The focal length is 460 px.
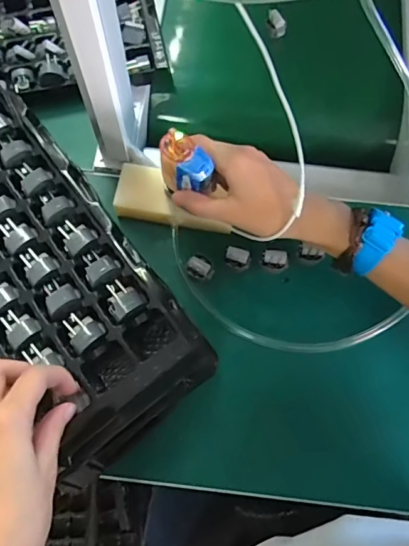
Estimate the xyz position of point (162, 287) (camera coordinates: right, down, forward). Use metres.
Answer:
(-0.042, 0.014, 0.452)

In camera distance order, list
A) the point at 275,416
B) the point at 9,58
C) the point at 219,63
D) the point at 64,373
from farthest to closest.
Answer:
the point at 219,63 > the point at 9,58 > the point at 275,416 > the point at 64,373

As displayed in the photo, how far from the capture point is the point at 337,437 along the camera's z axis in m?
0.42

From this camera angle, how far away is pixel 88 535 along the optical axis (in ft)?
2.63

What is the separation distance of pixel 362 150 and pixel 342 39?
0.447 feet

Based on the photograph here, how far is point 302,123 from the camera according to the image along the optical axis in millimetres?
630

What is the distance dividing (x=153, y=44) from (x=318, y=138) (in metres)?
0.26

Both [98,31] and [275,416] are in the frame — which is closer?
[98,31]

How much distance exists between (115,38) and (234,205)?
0.17 metres

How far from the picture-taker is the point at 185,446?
0.43m

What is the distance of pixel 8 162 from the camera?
0.38m

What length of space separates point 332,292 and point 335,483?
0.17 meters

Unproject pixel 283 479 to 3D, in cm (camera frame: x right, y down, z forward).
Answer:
(7.1, 18.6, 41.7)

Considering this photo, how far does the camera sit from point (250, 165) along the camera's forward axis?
38.7 centimetres

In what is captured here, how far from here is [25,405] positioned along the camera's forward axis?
0.27 m

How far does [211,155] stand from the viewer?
39.0 centimetres

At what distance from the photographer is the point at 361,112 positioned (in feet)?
1.89

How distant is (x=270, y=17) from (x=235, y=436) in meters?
0.48

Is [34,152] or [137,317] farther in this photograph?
[34,152]

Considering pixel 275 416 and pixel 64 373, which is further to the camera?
pixel 275 416

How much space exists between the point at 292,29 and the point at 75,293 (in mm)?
441

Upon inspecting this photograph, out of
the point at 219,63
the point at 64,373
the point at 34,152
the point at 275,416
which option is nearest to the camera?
the point at 64,373

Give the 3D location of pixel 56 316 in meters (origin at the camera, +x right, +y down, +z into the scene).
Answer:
(-0.111, 0.033, 0.345)
